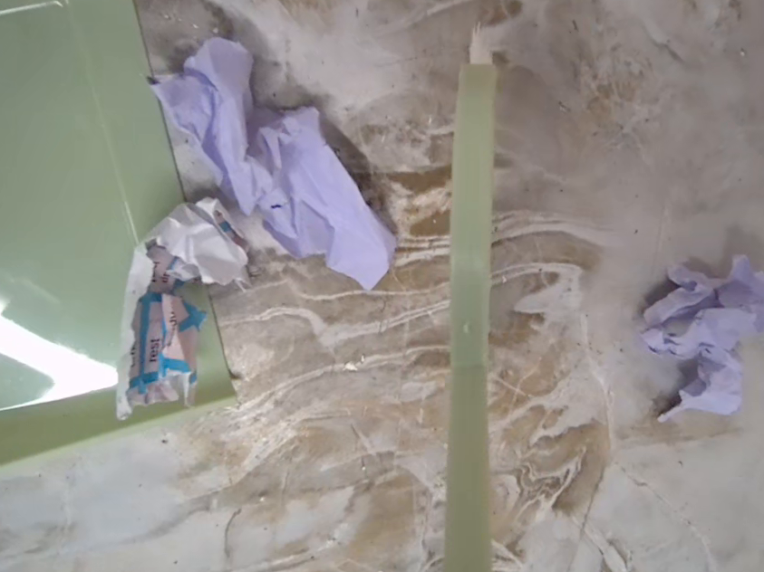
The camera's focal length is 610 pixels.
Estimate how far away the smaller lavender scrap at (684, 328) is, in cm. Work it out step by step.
Actual size ≈ 3.9 cm
Endpoints: (644, 310), (737, 352)
Size in the image = √((737 − 644)² + (352 − 310)²) = 102 px
Distance = focal length × actual size / size in the image = 610 × 3.9 / 102 = 23.3 cm
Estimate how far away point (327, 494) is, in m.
0.241
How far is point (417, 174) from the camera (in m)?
0.215
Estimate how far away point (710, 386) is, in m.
0.261
